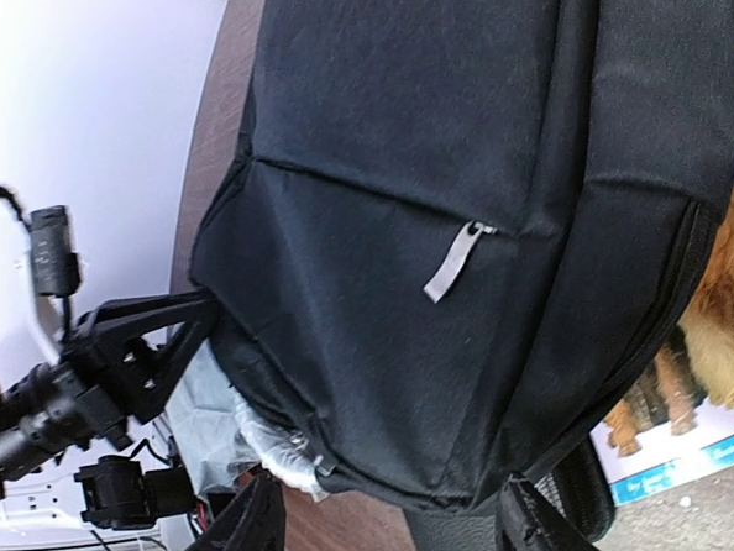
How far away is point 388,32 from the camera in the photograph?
0.153 m

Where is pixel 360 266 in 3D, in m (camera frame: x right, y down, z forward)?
(-0.003, -0.004, 0.169)

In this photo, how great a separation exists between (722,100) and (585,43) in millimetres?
46

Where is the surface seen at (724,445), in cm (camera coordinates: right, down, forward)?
(13.6, 6.6, 11.0)

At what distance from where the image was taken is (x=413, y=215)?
0.151 metres

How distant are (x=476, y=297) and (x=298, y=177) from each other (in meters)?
0.118

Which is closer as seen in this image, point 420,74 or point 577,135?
point 577,135

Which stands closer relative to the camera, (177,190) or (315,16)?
(315,16)

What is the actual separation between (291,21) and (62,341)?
232 millimetres

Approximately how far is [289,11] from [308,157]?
104 millimetres

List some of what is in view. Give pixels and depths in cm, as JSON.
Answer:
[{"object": "bag", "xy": [475, 163], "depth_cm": 13.0}]

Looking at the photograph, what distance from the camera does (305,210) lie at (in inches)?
7.81

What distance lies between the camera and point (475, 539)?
16.7 centimetres

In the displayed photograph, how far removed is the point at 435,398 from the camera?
0.138 m

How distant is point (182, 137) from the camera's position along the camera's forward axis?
1.975 feet

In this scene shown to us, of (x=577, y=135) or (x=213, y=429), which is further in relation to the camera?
(x=213, y=429)

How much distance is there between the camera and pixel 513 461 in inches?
4.56

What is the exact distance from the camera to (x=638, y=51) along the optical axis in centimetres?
8.8
